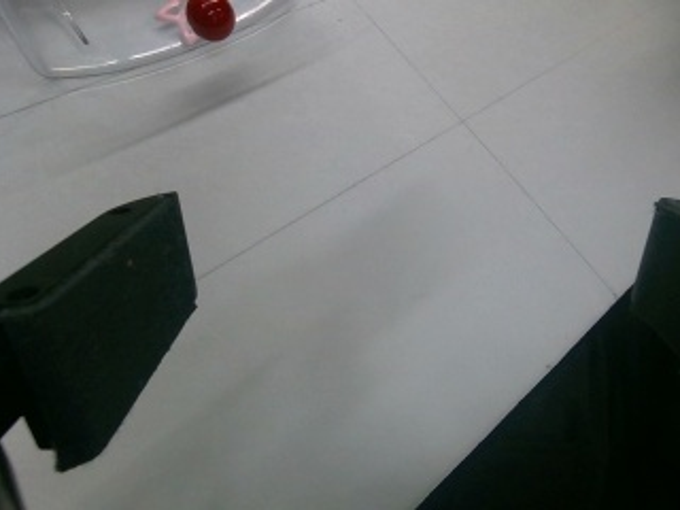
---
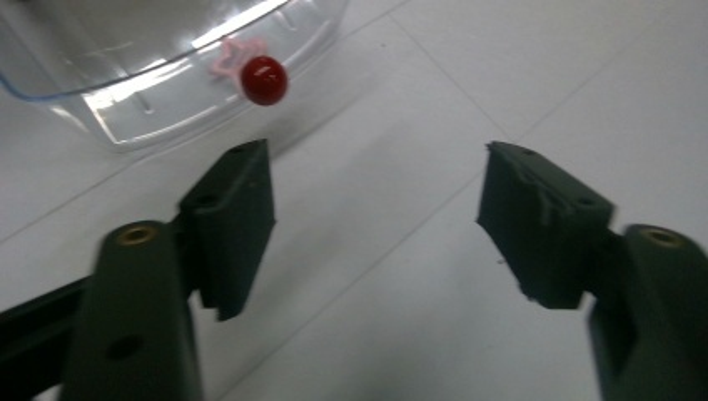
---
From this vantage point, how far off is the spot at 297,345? 133mm
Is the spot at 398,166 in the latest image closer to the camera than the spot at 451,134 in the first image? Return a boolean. True
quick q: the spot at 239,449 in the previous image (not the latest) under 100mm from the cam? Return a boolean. False
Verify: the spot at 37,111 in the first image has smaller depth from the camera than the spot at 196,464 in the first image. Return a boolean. False
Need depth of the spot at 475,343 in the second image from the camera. 141mm
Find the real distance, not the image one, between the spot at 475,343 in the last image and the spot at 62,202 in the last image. 168mm
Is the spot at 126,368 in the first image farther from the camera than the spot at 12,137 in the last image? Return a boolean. False
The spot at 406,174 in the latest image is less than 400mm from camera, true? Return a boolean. True
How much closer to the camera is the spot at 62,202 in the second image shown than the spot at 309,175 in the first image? 55mm
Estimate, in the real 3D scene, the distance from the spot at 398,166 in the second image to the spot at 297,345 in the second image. 84mm
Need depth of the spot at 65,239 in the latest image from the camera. 134mm
